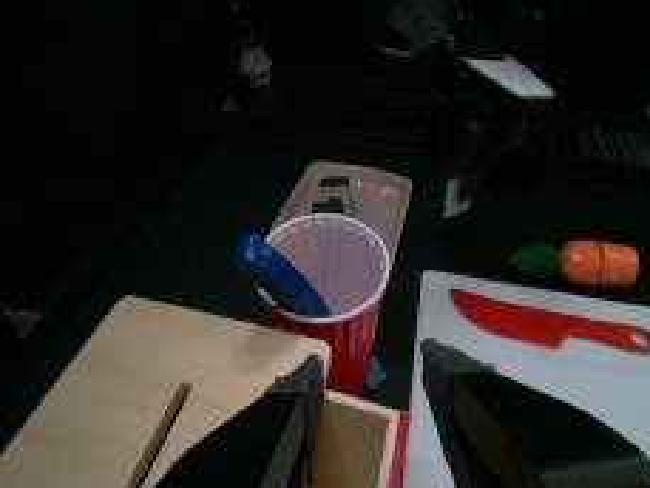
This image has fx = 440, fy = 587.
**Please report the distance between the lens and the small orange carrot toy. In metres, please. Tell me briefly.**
Around 0.444 m.

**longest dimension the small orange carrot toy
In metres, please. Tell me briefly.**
0.121 m, roughly.

